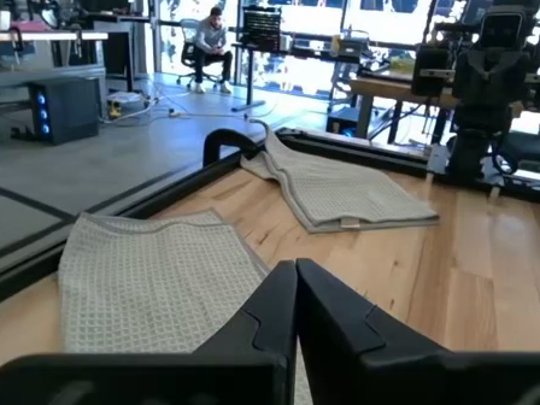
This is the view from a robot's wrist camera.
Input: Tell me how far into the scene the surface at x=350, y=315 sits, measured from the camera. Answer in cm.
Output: 7.1
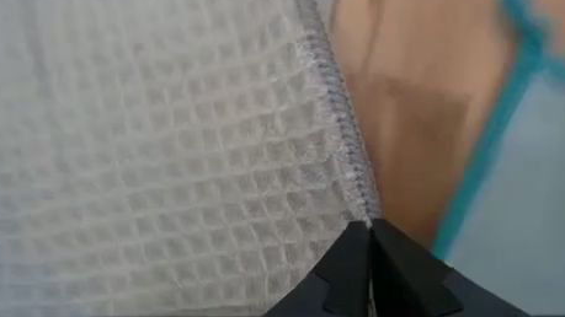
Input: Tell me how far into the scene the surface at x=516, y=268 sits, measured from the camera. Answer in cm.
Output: 10.3
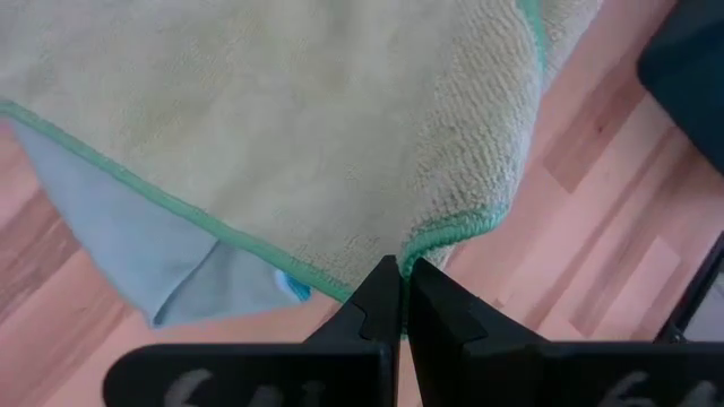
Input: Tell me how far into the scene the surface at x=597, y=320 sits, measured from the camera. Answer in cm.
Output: 28.8
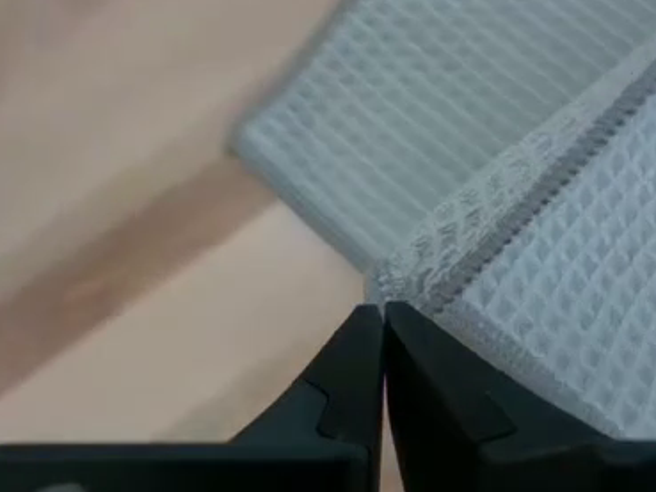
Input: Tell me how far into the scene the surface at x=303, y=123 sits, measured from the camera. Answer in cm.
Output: 20.3
